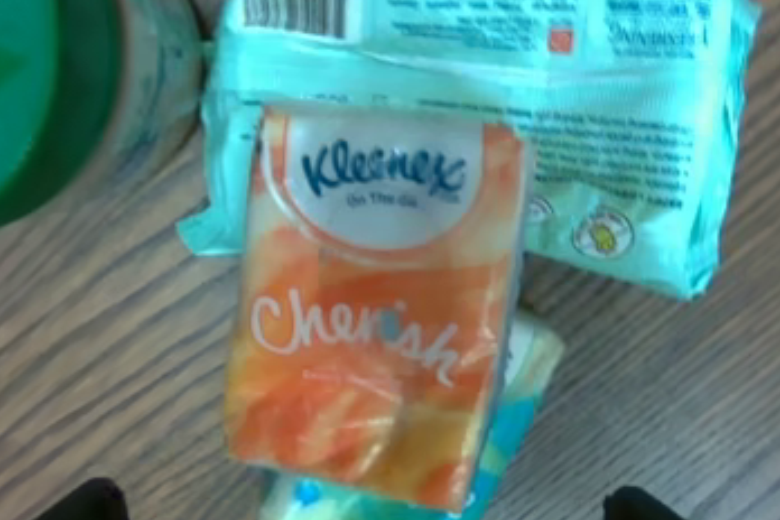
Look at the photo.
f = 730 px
What length does the orange packet seen at column 386, row 189 have?
7.5 cm.
How wide is the orange packet seen at column 386, row 189, for grasping purposes?
Around 5.2 cm, I'd say.
What's the distance to the barcode label seen at column 296, row 1 from the camera position?
Somewhere near 15.7 cm.
What is the direct line distance between the barcode label seen at column 296, row 1 and the orange packet seen at column 386, row 189?
About 5.2 cm.
